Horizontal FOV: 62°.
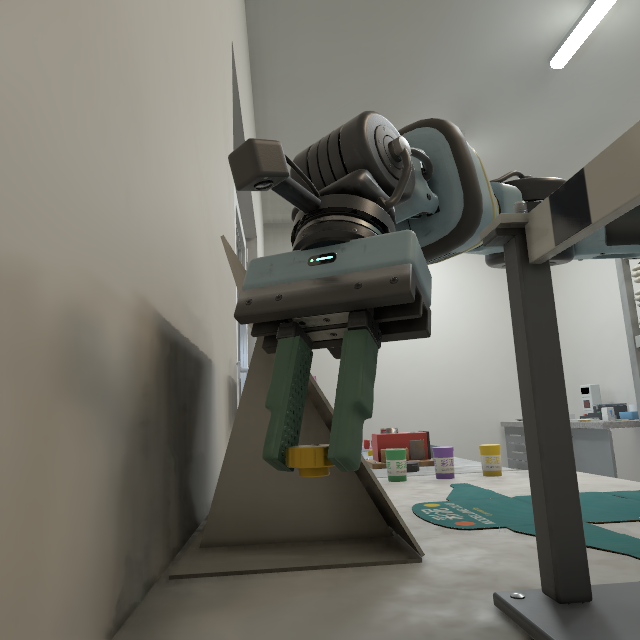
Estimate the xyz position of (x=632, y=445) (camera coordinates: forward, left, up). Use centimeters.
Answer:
(316.6, -186.1, -74.7)

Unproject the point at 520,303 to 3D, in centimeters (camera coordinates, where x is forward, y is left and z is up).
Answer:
(31.7, -12.0, 1.0)

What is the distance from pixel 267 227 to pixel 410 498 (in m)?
4.339

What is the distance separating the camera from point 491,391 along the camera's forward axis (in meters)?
4.746

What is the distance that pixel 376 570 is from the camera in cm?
39.1

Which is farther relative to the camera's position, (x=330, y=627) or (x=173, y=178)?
(x=173, y=178)

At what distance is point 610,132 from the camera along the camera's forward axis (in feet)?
11.608

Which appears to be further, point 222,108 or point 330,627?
point 222,108

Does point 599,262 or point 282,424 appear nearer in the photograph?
point 282,424

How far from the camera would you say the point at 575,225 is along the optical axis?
26.6 cm

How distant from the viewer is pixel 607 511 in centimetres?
56.1

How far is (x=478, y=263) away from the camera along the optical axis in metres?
4.964

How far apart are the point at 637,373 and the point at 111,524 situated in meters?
3.432

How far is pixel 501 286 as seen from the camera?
4.938m

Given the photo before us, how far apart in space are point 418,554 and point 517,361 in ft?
0.657

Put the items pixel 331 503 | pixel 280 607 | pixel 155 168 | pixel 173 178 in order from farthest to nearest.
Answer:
pixel 173 178, pixel 331 503, pixel 155 168, pixel 280 607

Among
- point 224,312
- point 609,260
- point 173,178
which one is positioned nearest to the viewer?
point 173,178

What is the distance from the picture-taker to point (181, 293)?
22.16 inches

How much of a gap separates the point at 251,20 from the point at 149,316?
2.416 m

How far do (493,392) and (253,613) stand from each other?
473.1cm

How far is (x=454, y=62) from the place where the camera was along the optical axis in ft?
9.061

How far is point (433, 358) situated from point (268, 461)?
15.141ft

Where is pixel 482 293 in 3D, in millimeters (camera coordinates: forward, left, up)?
(4912, -1501, 245)
